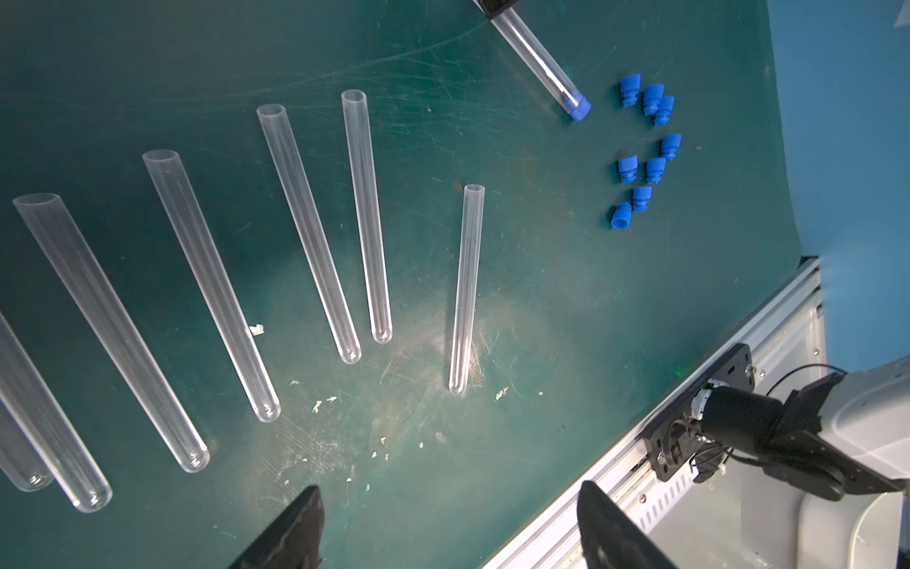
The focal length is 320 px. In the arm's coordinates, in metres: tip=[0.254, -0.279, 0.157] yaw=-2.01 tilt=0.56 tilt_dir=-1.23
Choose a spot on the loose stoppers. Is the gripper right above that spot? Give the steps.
Loose stoppers: at (655, 169)
Where the gripper would land: (369, 357)
Offset right in the picture: about 0.279 m
Offset up in the picture: about 0.149 m
Picture right, in the arm's axes = (cos(yaw), sin(yaw)) = (cos(-2.01), sin(-2.01)) = (-0.425, -0.905)
Picture up, in the arm's axes = (-sin(yaw), cos(yaw)) = (0.905, -0.425)
Move = offset right * picture right + offset up * picture up = 0.279 * (-0.425, -0.905) + 0.149 * (0.905, -0.425) = (0.016, -0.316) m
New position = tip + move = (0.254, -0.279) + (0.016, -0.316) = (0.270, -0.595) m
Length of the move = sqrt(0.016^2 + (-0.316)^2) = 0.316 m
Lined up (within 0.02 m)? 0.316 >= 0.02, so no
